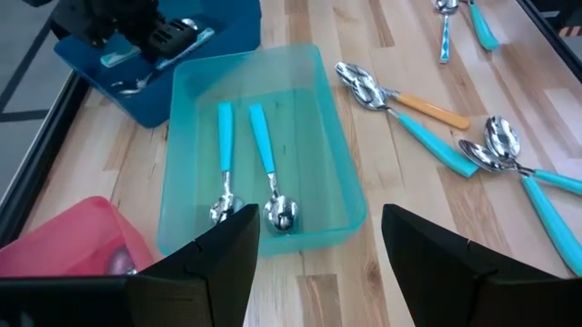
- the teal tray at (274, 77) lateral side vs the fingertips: left
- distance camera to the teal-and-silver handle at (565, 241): 286 millimetres
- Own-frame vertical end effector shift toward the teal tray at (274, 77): up
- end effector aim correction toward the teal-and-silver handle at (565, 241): 255 millimetres right, 111 millimetres down
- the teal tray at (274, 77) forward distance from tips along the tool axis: 337 millimetres
